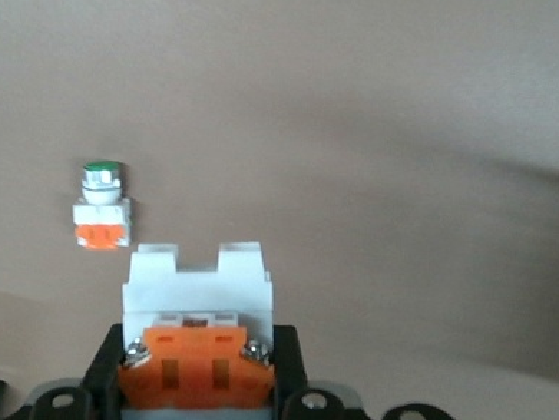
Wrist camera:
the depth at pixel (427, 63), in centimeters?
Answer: Around 41.3 centimeters.
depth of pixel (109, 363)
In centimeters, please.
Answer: Around 13.6 centimeters.
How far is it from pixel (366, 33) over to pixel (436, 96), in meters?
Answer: Around 0.072 meters.
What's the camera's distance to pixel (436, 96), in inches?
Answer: Around 16.6 inches.
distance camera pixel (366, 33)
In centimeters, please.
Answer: Around 40.4 centimeters.
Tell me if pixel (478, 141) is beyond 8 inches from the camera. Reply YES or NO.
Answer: YES.
